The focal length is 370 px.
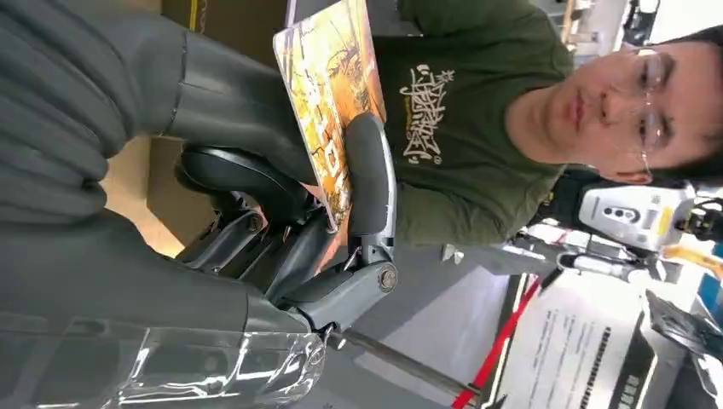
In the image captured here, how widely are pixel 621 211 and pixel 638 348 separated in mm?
5047

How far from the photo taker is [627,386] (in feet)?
17.274

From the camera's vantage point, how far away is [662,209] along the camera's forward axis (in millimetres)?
1454

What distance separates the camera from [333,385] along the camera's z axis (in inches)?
55.05

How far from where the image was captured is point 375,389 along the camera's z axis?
137.7cm

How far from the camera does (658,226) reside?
150.2 cm

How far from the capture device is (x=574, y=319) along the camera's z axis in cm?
578.2

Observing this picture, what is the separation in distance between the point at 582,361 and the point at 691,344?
2.195 m

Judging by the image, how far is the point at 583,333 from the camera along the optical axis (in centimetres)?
568.6

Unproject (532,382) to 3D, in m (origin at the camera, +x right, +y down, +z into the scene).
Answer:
(2.850, 2.942, 6.137)

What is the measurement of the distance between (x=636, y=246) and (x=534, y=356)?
5.332 m

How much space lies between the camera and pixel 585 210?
5.379 feet

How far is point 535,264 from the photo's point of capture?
300.4 centimetres

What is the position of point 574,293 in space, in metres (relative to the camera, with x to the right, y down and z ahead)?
(3.362, 1.373, 5.816)

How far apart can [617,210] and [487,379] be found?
103.8cm

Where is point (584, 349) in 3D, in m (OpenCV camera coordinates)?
(3.446, 2.218, 5.673)
